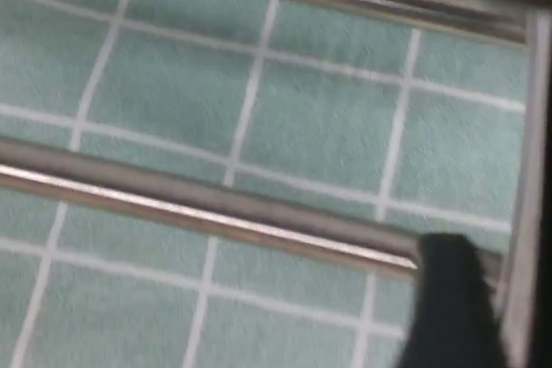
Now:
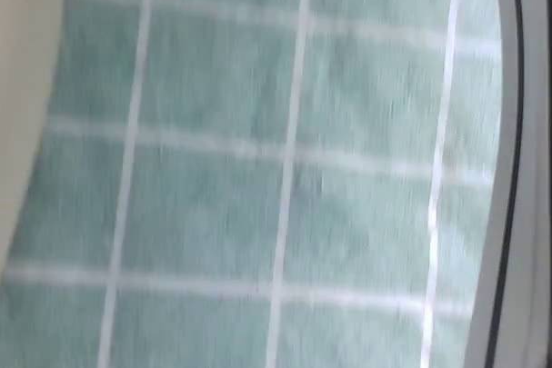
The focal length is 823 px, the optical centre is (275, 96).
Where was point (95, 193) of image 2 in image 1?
out of view
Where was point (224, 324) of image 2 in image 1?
out of view
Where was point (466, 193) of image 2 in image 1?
out of view
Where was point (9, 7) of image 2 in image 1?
out of view
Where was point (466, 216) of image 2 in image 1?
out of view
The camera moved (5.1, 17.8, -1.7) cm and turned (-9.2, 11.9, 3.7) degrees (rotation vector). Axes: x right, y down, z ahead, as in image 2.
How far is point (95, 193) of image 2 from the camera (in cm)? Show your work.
In image 1: out of view, so can't triangulate
Depth by eye ≈ 24.3 cm
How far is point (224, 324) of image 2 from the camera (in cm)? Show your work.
In image 1: out of view, so can't triangulate
Depth by eye ≈ 24.6 cm
